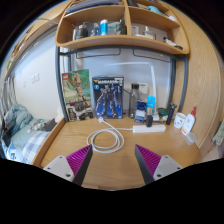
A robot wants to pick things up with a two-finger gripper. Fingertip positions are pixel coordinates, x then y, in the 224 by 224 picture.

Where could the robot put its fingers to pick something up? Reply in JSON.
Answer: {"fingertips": [[145, 122], [153, 119]]}

